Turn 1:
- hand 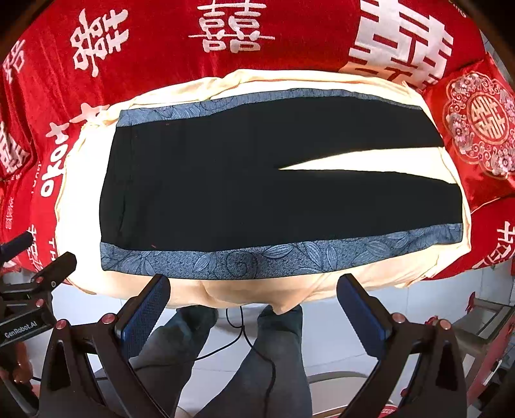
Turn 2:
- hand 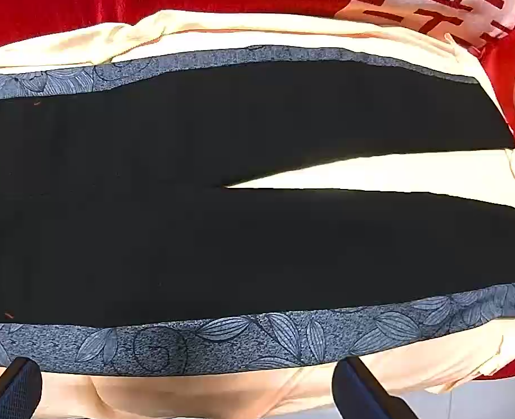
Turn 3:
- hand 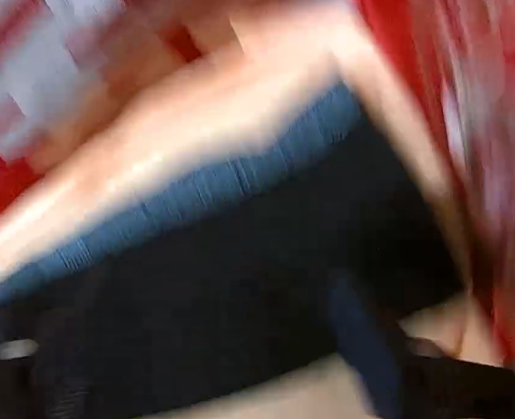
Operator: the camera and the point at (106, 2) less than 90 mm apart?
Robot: Nope.
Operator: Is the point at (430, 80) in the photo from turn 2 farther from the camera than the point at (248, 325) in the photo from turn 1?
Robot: Nope.
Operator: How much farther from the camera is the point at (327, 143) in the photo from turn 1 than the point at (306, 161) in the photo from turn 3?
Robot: 123 mm.
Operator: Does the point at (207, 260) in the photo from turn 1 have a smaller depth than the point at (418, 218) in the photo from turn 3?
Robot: Nope.
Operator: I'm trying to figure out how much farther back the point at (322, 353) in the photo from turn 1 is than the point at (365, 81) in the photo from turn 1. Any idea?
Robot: About 400 mm.
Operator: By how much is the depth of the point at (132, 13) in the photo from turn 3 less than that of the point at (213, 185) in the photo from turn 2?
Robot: 155 mm.
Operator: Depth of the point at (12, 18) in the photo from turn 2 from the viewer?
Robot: About 383 mm.
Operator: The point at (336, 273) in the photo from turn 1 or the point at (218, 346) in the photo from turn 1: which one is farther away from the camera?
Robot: The point at (218, 346) in the photo from turn 1.
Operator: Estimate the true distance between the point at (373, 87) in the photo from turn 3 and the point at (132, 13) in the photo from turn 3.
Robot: About 169 mm.
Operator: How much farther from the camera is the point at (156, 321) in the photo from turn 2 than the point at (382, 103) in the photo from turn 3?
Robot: 90 mm.
